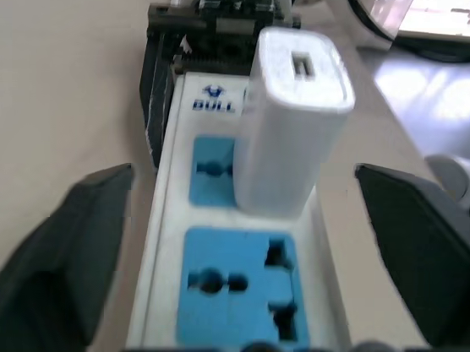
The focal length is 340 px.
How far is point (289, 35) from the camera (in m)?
0.11
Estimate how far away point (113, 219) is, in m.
0.08
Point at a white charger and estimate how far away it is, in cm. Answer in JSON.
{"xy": [299, 100], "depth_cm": 8.5}
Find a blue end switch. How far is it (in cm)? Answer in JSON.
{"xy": [241, 290], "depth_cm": 9.9}
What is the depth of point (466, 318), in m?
0.06
